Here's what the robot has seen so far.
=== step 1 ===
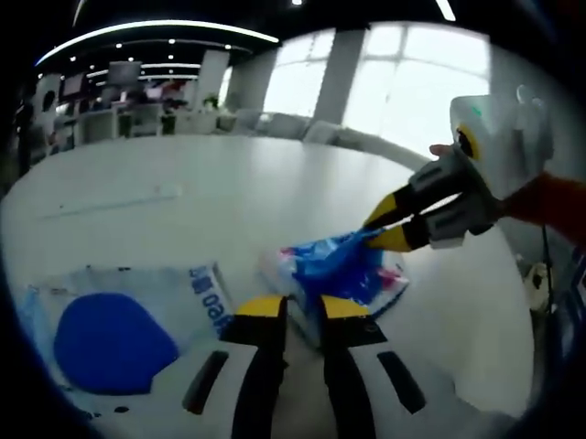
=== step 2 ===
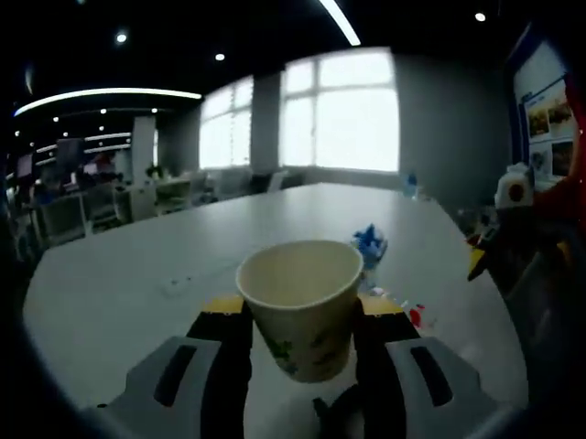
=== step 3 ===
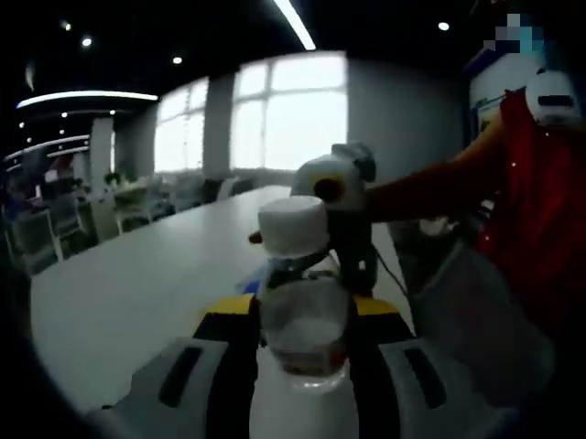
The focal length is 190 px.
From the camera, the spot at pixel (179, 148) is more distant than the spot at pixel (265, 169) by four hundred twenty-eight millimetres.
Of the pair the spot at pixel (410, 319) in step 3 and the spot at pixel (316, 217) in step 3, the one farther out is the spot at pixel (410, 319) in step 3.
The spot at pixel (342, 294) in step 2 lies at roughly eighty-three millimetres from the camera.
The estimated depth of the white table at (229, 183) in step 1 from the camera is three hundred twenty-four millimetres.
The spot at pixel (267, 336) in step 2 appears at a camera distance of eighty-seven millimetres.
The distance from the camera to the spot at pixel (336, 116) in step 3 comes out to two thousand two hundred forty-seven millimetres.
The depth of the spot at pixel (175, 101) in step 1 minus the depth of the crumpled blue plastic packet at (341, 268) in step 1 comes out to three thousand six hundred thirty-one millimetres.
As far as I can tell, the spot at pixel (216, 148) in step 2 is three thousand six hundred sixty-eight millimetres from the camera.
